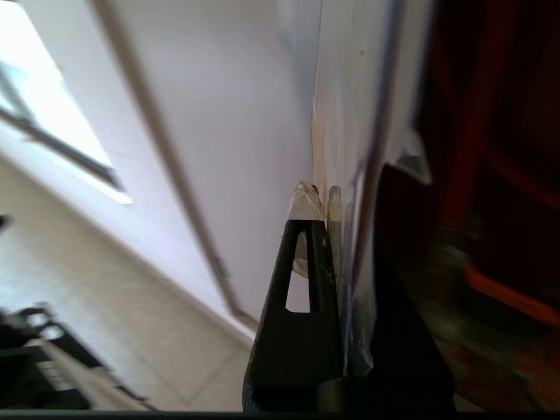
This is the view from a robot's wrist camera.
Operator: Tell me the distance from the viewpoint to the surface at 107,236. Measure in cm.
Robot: 227.7
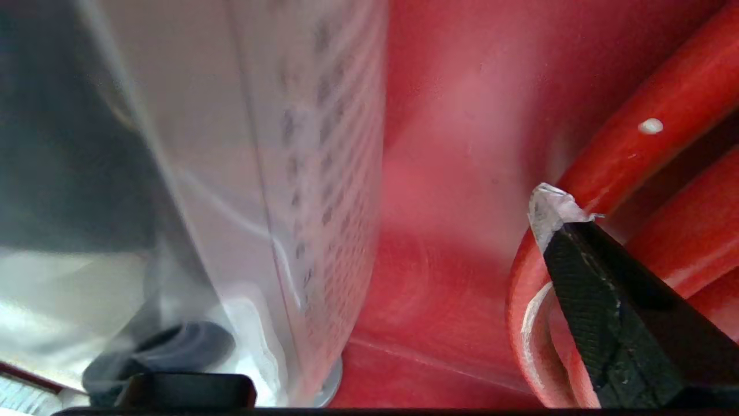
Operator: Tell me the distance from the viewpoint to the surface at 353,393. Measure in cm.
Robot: 41.6
